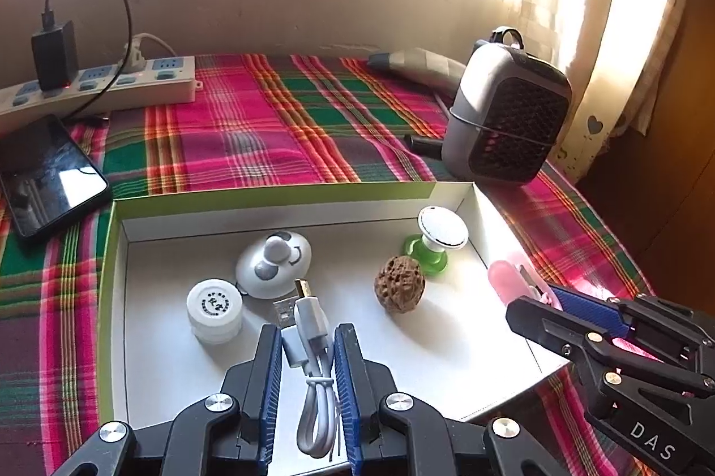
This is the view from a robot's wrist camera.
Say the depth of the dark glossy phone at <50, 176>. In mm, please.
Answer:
206 mm.
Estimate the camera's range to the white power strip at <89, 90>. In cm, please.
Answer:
26.6 cm.
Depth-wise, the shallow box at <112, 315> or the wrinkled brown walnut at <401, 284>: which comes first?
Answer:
The shallow box.
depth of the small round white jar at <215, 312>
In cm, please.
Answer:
15.5 cm.
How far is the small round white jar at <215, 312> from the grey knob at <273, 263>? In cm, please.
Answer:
4.0 cm.
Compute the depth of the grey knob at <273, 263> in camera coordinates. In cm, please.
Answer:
17.6 cm.
